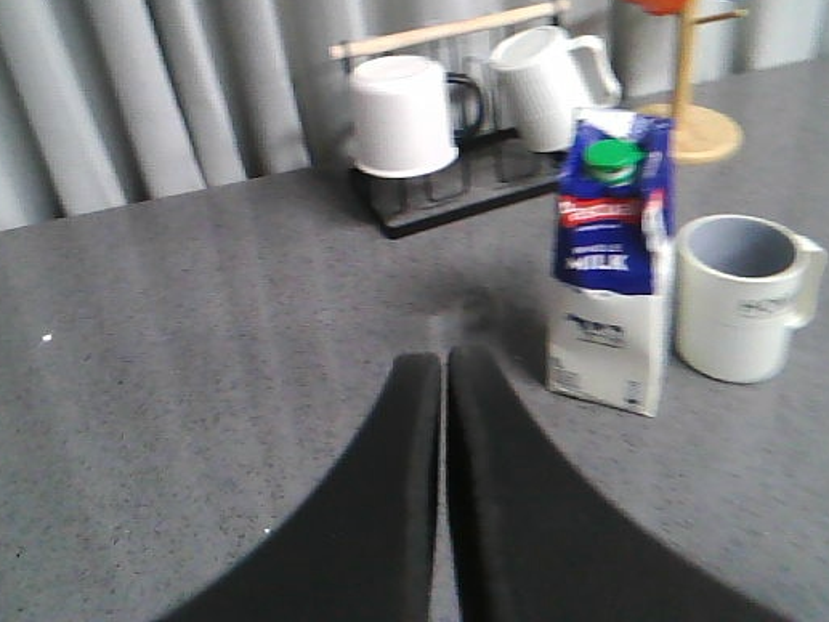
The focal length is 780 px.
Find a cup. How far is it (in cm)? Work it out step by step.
Pixel: (741, 297)
Edges: (748, 384), (751, 217)
Size in pixels = √((751 - 748)² + (384 - 217)²) = 167 px
Physical size ≈ 12.2 cm
Distance from the camera = focal length × physical size / size in pixels = 780 × 12.2 / 167 = 57.0 cm
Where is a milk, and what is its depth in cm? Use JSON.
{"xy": [611, 276], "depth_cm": 49.8}
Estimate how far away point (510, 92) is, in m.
0.74
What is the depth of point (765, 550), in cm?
46.2
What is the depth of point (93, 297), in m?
0.70
